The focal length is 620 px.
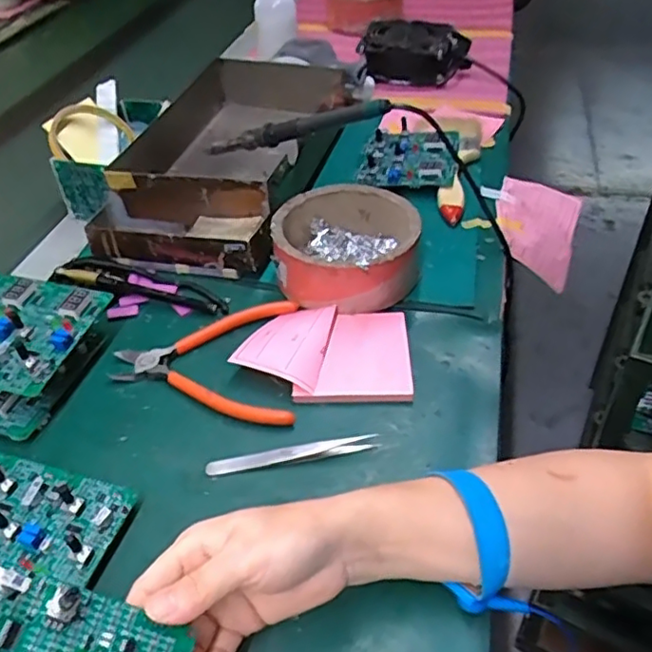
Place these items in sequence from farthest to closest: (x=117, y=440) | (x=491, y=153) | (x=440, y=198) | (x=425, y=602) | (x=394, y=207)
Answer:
(x=491, y=153) → (x=440, y=198) → (x=394, y=207) → (x=117, y=440) → (x=425, y=602)

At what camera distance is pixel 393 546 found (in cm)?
30.9

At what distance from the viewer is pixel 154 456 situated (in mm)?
415

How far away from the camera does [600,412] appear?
96.2 cm

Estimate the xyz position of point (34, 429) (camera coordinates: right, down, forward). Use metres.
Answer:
(-0.203, 0.072, 0.429)

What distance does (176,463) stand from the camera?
41.0cm

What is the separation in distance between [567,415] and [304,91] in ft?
3.100

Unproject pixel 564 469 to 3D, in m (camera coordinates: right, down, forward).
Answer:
(0.132, 0.080, 0.342)

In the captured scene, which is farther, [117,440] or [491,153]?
[491,153]

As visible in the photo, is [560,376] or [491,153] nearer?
[491,153]

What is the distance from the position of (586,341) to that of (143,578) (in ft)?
4.833

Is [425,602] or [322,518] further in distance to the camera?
[425,602]

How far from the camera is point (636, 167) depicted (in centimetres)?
239.0

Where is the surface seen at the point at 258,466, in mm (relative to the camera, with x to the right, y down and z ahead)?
(-45, 92, 403)

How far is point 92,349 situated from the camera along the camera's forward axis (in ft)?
1.554

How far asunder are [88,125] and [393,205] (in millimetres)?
324

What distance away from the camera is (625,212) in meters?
2.094

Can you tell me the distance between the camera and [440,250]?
56.2 cm

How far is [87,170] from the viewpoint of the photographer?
1.877ft

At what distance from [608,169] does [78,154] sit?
224.7cm

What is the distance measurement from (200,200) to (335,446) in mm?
266

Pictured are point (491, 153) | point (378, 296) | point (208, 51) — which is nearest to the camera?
point (378, 296)

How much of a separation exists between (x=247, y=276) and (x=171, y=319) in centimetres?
7.6
